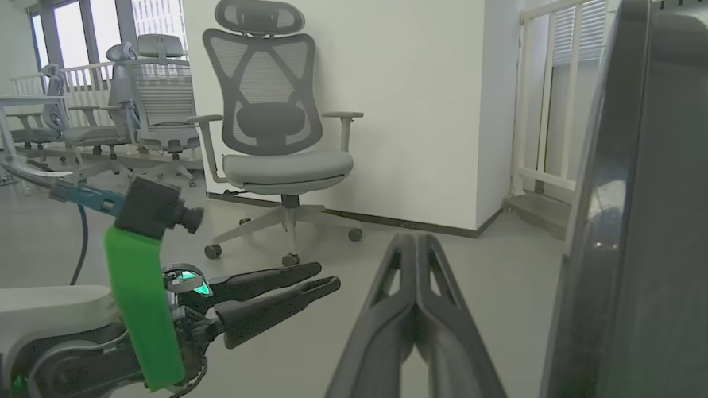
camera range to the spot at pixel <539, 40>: 173.3 cm.
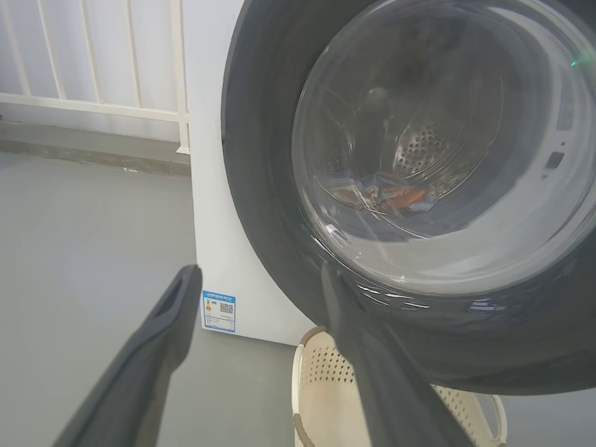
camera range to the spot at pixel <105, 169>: 117.2 cm.
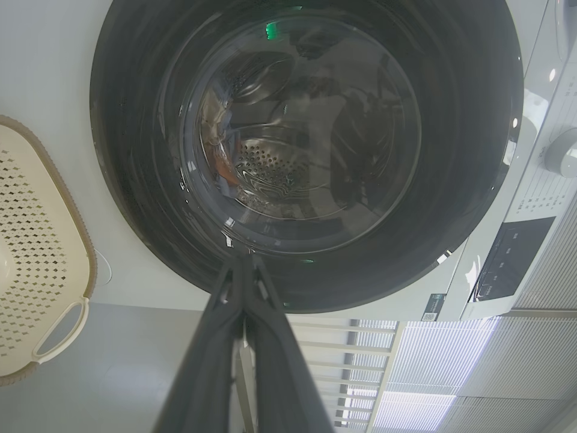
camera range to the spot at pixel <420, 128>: 34.7 cm.
